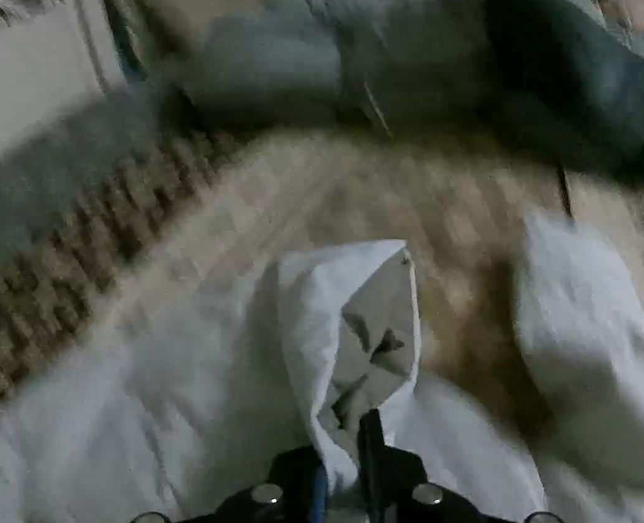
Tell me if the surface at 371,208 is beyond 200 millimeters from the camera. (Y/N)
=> Y
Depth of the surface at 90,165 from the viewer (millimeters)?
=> approximately 872 millimeters
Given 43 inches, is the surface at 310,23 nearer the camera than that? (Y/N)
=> Y
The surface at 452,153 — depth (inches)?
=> approximately 25.7 inches
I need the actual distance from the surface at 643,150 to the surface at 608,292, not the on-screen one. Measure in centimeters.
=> approximately 42.3 centimeters
